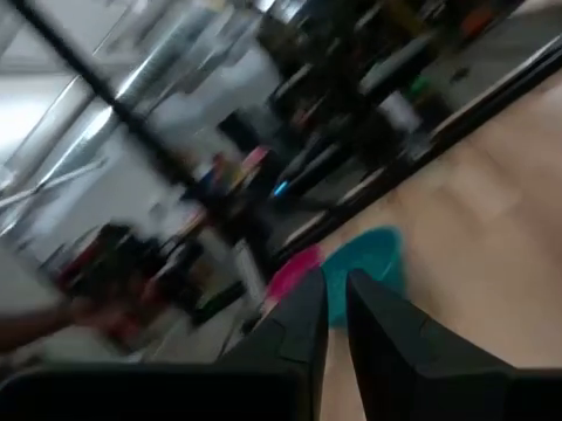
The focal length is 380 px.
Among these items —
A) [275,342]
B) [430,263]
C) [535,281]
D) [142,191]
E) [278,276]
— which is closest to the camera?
[275,342]

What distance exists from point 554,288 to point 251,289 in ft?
2.04

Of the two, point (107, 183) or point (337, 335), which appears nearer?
point (337, 335)

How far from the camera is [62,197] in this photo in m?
4.18

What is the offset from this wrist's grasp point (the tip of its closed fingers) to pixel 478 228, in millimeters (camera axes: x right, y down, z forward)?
(216, 2, 325)

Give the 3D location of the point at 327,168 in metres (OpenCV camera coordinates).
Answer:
(0.122, -0.109, 0.991)

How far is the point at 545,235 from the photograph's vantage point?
0.35 meters

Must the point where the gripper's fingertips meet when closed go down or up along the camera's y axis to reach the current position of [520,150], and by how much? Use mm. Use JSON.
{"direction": "up", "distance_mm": 101}

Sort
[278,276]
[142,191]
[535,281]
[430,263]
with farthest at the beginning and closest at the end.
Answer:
[142,191], [278,276], [430,263], [535,281]

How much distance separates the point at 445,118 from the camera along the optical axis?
0.73m

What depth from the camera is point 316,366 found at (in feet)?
0.23

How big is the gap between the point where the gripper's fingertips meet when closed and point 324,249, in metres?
0.64

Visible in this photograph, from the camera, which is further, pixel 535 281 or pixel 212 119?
pixel 212 119

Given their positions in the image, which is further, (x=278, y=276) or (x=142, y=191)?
(x=142, y=191)

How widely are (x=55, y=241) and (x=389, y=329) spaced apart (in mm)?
4664

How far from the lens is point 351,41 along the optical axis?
56.9cm

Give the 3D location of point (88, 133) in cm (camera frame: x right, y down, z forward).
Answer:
(-204.2, -81.5, 411.7)

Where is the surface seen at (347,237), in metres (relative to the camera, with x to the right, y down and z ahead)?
(0.124, 0.051, 0.704)

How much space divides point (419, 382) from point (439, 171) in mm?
639

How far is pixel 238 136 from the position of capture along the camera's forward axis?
3.58 m

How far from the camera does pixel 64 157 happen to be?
4132 mm

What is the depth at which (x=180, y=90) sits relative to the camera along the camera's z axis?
4.38 meters

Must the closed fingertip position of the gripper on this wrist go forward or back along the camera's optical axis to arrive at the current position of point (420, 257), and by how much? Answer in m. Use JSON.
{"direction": "forward", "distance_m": 0.368}

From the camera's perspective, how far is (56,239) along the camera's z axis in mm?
4071

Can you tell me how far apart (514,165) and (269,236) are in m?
0.54

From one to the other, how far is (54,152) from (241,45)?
7.654 feet

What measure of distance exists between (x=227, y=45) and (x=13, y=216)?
295.5cm
